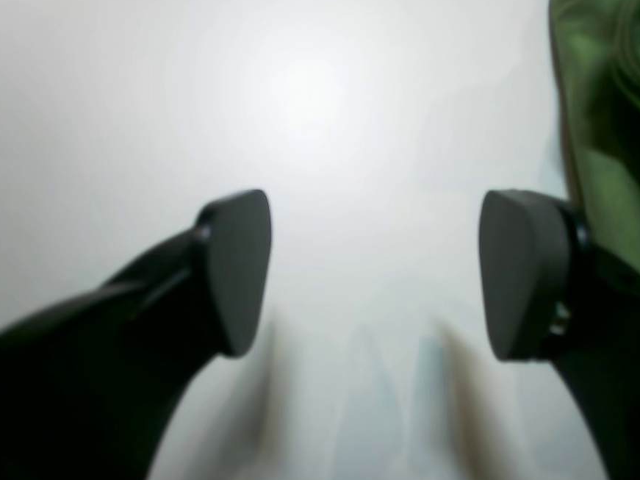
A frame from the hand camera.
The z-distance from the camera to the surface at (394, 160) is 178 mm.
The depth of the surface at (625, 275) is 65 mm.
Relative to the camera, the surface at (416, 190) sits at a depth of 176 mm.
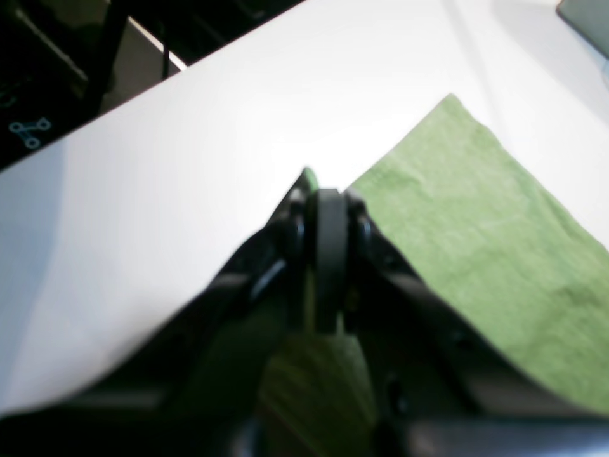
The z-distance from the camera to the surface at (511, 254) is 322 mm.
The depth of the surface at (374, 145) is 331 mm.
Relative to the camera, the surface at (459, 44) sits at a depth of 413 mm.
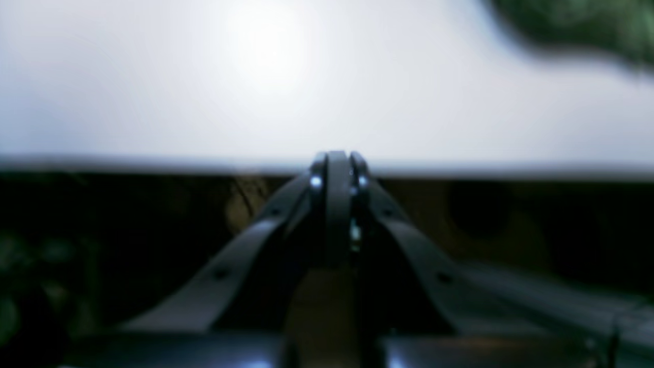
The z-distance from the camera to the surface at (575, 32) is 216 mm.
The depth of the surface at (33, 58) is 200 mm.
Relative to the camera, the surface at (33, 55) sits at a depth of 200 mm.
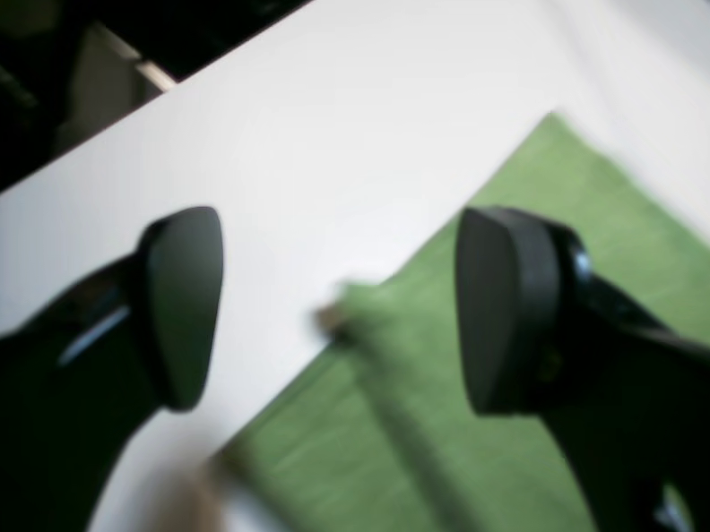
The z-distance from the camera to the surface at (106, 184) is 253 mm.
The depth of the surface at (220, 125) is 284 mm.
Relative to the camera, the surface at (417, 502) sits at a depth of 222 mm.
